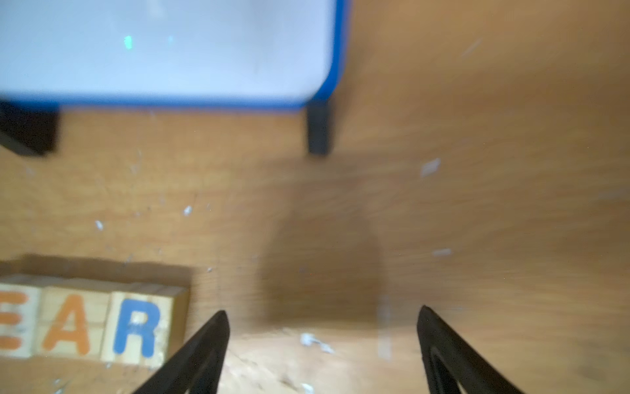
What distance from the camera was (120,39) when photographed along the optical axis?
96mm

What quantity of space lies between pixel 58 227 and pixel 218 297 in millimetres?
94

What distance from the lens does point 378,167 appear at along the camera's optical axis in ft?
0.43

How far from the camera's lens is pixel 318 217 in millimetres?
128

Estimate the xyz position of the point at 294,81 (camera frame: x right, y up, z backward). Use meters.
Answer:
(-0.009, 0.050, -0.104)

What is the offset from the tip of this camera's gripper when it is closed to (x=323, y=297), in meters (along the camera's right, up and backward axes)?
(0.004, -0.003, -0.029)

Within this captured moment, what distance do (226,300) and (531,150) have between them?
0.20 metres

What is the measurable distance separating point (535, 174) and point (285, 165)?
155 mm

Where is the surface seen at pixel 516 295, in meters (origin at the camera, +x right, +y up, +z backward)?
(0.119, -0.055, -0.129)

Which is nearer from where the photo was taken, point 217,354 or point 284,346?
point 217,354

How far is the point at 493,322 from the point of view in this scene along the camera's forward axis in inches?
5.02

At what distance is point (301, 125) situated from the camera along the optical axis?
0.432ft

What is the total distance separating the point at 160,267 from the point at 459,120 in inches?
7.61

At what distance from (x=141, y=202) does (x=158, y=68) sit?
0.07 meters

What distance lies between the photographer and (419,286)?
0.13 meters

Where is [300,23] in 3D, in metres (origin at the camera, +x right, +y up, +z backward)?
(-0.006, 0.065, -0.089)

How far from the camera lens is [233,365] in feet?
0.39

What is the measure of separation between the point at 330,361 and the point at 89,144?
177mm

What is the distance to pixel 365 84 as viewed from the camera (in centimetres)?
13.5

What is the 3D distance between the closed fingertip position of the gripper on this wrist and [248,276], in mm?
48

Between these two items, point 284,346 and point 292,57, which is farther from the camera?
point 284,346

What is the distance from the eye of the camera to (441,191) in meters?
0.13

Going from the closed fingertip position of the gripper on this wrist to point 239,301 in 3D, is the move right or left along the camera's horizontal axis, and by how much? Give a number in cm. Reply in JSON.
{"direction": "left", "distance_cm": 4.2}

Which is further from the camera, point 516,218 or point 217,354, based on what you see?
point 516,218

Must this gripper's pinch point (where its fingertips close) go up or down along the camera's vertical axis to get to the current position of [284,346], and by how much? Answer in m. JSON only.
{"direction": "down", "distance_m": 0.026}
